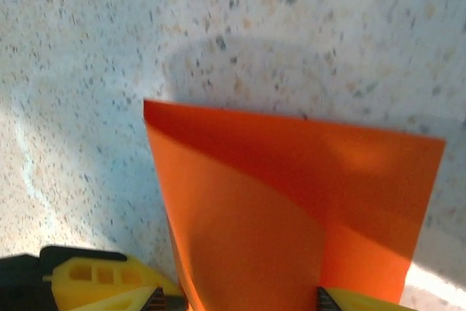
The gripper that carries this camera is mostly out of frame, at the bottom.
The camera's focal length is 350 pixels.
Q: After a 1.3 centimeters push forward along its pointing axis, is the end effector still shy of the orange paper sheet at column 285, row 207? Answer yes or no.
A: yes
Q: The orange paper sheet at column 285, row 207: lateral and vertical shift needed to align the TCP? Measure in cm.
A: right 1.5 centimeters, up 1.2 centimeters
